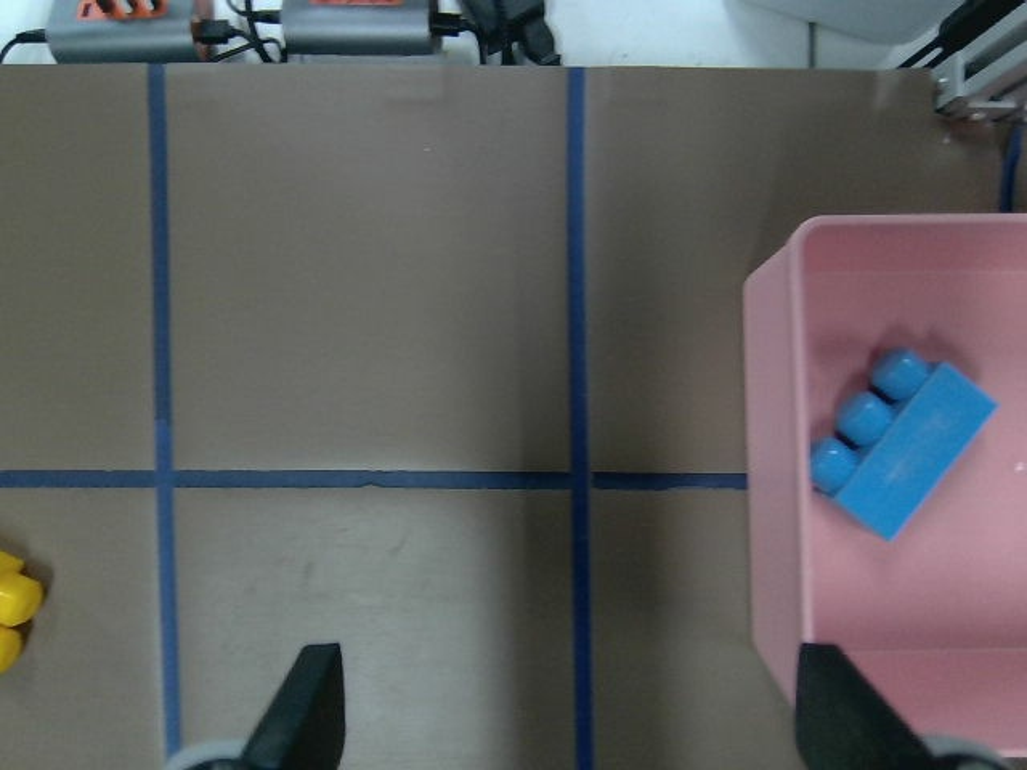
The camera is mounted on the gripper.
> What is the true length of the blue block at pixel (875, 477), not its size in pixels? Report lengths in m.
I make the blue block at pixel (875, 477) about 0.096 m.
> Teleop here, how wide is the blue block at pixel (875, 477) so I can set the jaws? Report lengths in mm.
Approximately 63 mm.
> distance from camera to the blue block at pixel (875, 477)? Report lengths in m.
Depth: 0.413 m.
